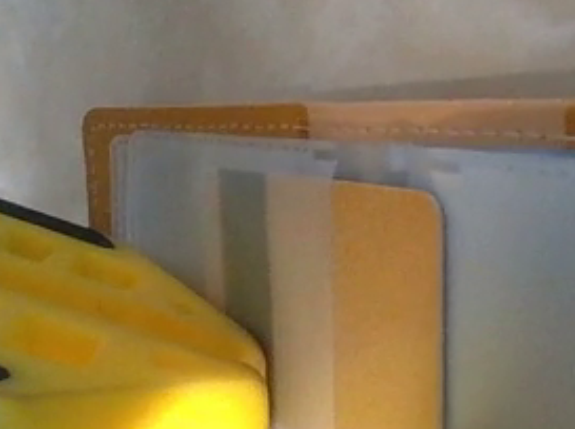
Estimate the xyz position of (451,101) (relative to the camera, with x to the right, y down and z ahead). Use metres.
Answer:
(0.019, -0.013, 0.093)

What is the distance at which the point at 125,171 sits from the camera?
147mm

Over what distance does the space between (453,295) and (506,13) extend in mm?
31

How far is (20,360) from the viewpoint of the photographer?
0.312 ft

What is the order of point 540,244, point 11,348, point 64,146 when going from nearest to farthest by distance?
1. point 540,244
2. point 11,348
3. point 64,146

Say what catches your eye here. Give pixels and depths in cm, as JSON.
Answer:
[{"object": "tan-yellow credit card", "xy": [388, 320], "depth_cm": 9.6}]

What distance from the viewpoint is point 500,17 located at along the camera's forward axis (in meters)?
0.087

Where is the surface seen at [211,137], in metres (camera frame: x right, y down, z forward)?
(-0.011, -0.012, 0.128)

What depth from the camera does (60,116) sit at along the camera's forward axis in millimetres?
179

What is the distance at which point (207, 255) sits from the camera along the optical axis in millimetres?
130

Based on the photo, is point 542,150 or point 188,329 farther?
point 188,329

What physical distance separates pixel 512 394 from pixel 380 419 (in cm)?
2.1

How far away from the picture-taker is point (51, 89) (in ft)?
0.593

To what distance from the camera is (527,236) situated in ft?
0.261

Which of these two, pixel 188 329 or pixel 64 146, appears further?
pixel 64 146

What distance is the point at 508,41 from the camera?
0.087m
